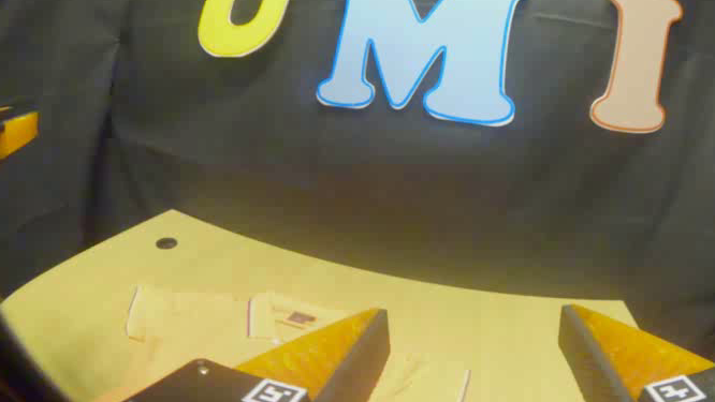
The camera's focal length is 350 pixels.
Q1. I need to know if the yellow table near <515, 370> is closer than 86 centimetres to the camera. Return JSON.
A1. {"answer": true}

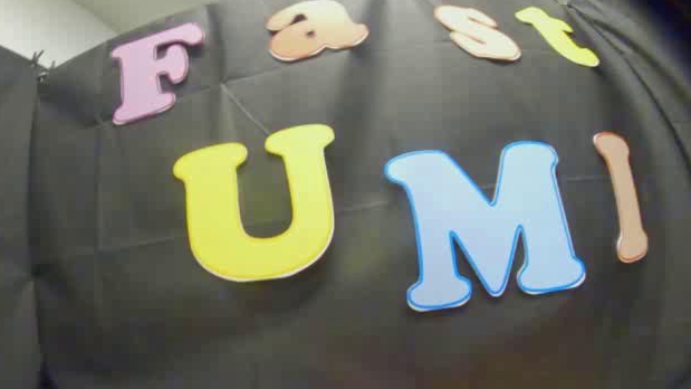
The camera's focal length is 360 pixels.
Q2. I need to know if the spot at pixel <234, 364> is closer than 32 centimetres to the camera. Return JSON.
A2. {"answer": false}

